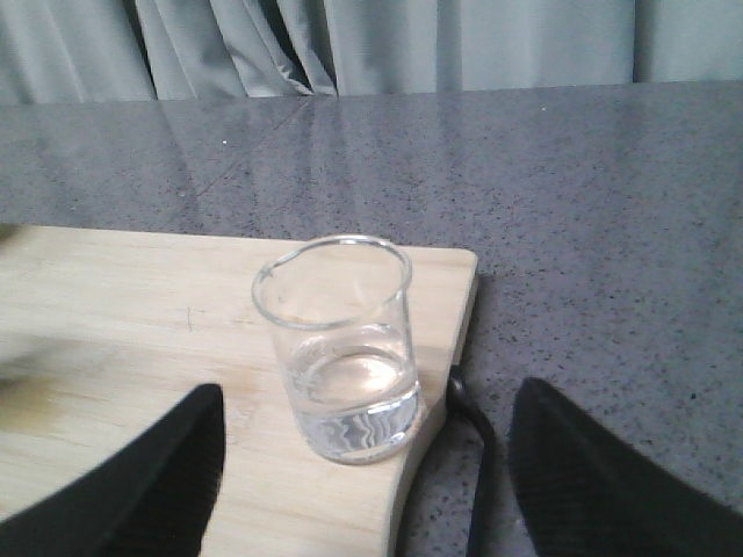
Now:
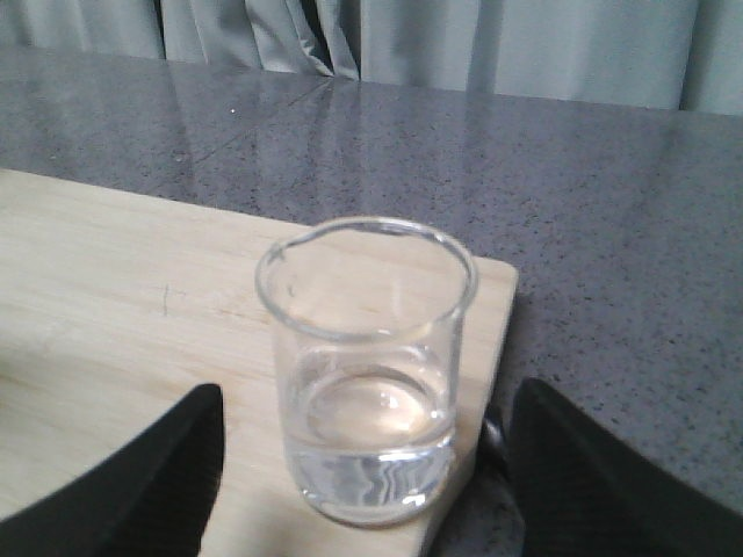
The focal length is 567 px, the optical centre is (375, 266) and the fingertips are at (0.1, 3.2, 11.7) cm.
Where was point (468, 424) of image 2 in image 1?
[436, 382]
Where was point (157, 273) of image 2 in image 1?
[179, 298]
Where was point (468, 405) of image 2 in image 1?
[435, 368]
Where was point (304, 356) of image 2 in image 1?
[300, 346]
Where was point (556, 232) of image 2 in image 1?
[516, 216]
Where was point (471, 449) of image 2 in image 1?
[439, 401]
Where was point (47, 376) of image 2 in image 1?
[104, 389]
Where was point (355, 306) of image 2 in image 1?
[330, 303]
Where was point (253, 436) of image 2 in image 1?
[271, 412]
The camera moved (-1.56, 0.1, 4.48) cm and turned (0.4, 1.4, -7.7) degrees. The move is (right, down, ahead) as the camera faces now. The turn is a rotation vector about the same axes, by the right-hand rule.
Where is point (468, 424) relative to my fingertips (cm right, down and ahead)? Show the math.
Same point in image 1: (436, 382)
Lens distortion: small
Without the rotation = (436, 382) rotated by (-0.4, -1.4, 7.7) degrees = (406, 392)
Shift in x = 406 - 468 = -62 px
Pixels from centre = 406 - 375 = 31 px
Depth = (focal length * move right - pixels from centre * move ahead) / shift = (567 * (-1.56) - 31 * 4.48) / (-62) = (-884.52 - 138.88) / (-62) = -1023.4 / (-62) = 16.5 cm
Right of the camera = (x - centre x) * depth / focal length = (468 - 375) * 16.5 / 567 = 2.7 cm
Down from the camera = (y - centre y) * depth / focal length = (424 - 266) * 16.5 / 567 = 4.6 cm
Offset = (right, down, depth) - fingertips = (2.7, 4.6, 16.5) - (0.1, 3.2, 11.7) = (2.6, 1.4, 4.8) cm
Between the fingers? no
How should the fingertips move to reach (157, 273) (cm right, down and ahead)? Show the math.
Same point in image 1: (179, 298)
Lens distortion: small
Without the rotation = (179, 298) rotated by (-0.4, -1.4, 7.7) degrees = (161, 275)
Shift in x = 161 - 157 = 4 px, too small to triangulate
Estimated depth ≈ 23.0 cm
Right of the camera = (x - centre x) * depth / focal length = (157 - 375) * 23.0 / 567 = -8.8 cm
Down from the camera = (y - centre y) * depth / focal length = (273 - 266) * 23.0 / 567 = 0.3 cm
Offset = (right, down, depth) - fingertips = (-8.8, 0.3, 23.0) - (0.1, 3.2, 11.7) = (-8.9, -2.9, 11.3) cm
Between the fingers? no
